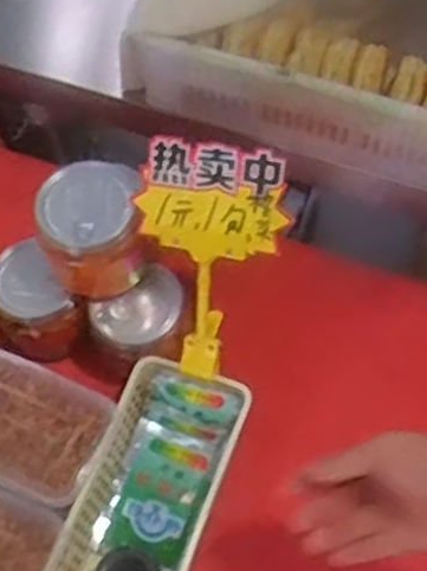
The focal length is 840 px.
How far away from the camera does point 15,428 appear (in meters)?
0.852

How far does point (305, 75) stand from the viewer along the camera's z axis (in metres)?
0.867

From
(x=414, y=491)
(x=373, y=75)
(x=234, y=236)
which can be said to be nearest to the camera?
(x=414, y=491)

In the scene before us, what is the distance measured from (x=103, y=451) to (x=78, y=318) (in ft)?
0.511

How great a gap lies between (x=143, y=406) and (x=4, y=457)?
144 mm

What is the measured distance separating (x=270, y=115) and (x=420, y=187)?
192 millimetres

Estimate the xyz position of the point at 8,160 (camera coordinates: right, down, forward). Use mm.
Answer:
(-274, -168, 1154)

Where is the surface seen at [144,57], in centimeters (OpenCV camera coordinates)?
(-7.7, -25.9, 96.3)

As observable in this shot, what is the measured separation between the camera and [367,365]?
100.3 centimetres

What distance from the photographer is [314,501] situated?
0.633 m

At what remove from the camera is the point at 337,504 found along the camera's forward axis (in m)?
0.628

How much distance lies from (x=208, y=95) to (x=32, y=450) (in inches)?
17.24

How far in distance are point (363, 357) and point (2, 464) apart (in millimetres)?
429

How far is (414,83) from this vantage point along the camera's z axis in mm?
893

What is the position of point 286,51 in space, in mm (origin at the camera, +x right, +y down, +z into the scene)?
(84, -266, 953)

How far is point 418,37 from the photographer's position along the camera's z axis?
1.075 m

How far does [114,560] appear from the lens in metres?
0.776

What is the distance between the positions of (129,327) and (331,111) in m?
0.316

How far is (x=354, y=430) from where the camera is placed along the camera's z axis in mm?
1019

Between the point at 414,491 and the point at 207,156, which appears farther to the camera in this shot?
the point at 207,156

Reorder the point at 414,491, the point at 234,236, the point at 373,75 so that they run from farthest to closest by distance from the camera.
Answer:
1. the point at 373,75
2. the point at 234,236
3. the point at 414,491

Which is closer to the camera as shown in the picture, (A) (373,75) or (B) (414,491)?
(B) (414,491)

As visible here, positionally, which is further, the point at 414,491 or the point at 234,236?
the point at 234,236
